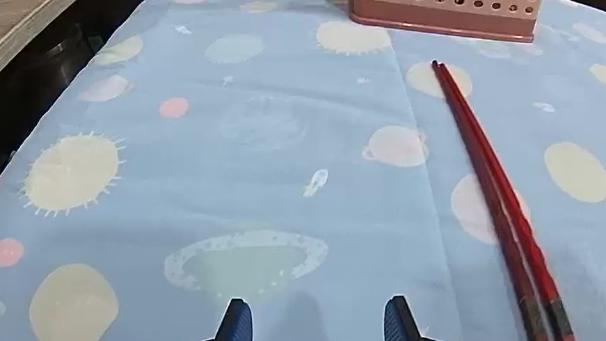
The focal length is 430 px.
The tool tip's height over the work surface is 4.5 cm.
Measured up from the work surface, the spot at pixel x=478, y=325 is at 0.0 cm.
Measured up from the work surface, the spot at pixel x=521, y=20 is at 1.9 cm.
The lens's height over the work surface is 16.5 cm.
